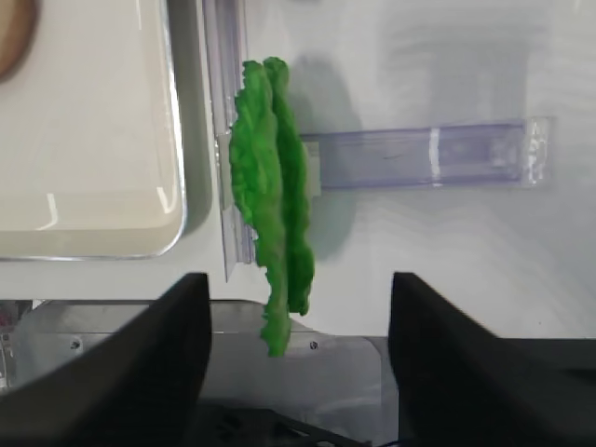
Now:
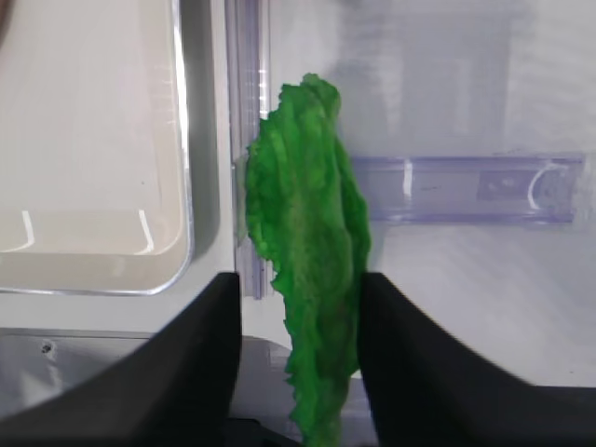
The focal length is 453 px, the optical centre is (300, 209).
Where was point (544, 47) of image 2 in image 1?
[478, 30]
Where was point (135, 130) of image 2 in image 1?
[138, 120]
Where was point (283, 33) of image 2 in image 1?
[257, 31]
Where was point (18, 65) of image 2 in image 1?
[43, 71]
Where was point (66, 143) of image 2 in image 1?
[83, 134]
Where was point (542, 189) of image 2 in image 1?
[494, 153]
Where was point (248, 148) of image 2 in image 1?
[231, 128]
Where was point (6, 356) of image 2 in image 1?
[39, 352]
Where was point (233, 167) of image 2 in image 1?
[216, 144]
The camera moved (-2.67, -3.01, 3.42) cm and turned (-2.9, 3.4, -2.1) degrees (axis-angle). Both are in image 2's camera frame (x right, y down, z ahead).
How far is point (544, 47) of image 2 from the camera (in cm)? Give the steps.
In image 1: (478, 30)
Lens distortion: small
Without the rotation = (478, 30) rotated by (2.9, -3.4, 2.1) degrees = (458, 13)
Shift in x = 458 - 544 = -86 px
Pixels from centre = 458 - 300 = 158 px
Depth = (focal length * move right - pixels from centre * move ahead) / shift = (453 * (-2.67) - 158 * 3.42) / (-86) = (-1209.51 - 540.36) / (-86) = -1749.87 / (-86) = 20.3 cm
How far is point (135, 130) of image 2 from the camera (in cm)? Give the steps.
In image 1: (138, 120)
Lens distortion: small
Without the rotation = (138, 120) rotated by (2.9, -3.4, 2.1) degrees = (109, 87)
Shift in y = 87 - 130 = -43 px
Pixels from centre = 87 - 209 = -122 px
Depth = (focal length * move down - pixels from centre * move ahead) / shift = (453 * (-3.01) - (-122) * 3.42) / (-43) = (-1363.53 - (-417.24)) / (-43) = -946.29 / (-43) = 22.0 cm
